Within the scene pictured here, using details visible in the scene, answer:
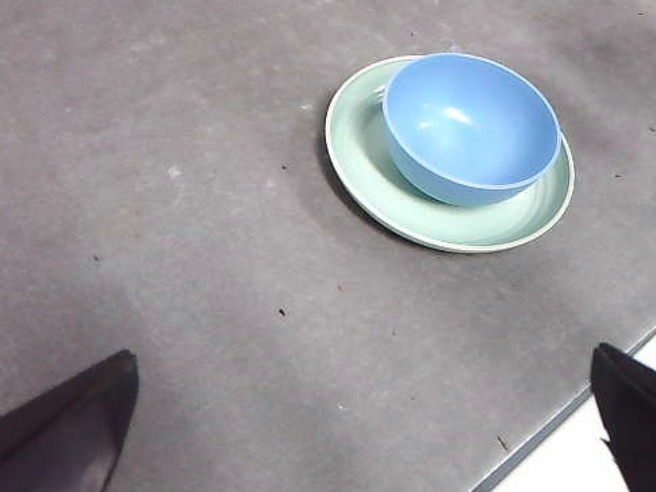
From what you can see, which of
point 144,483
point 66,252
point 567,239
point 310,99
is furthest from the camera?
point 310,99

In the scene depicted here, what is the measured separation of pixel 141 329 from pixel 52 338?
0.161ft

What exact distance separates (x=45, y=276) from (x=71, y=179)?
0.077 meters

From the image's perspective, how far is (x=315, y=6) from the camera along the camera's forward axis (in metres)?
0.579

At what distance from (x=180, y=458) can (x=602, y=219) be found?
0.358m

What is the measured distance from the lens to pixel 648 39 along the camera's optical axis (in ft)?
2.054

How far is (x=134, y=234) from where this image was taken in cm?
42.0

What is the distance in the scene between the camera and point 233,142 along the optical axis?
47.4 cm

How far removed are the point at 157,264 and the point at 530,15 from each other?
460 millimetres

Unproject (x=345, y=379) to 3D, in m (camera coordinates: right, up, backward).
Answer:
(0.011, -0.082, -0.385)

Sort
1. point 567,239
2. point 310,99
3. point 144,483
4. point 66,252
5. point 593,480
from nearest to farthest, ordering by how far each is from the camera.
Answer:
point 144,483 < point 593,480 < point 66,252 < point 567,239 < point 310,99

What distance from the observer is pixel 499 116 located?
484 mm

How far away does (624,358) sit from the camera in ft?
0.361

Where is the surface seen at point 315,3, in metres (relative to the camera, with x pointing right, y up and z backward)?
(-0.012, 0.233, -0.582)

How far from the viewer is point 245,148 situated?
472 millimetres

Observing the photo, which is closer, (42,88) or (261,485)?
(261,485)

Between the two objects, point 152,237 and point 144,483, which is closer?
point 144,483

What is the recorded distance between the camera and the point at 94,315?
0.387 m

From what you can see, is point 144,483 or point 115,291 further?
point 115,291

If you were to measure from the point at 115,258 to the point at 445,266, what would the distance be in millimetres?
224

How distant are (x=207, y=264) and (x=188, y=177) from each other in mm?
74

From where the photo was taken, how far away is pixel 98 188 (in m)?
0.436

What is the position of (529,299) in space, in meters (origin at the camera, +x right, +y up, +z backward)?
(0.144, -0.038, -0.434)
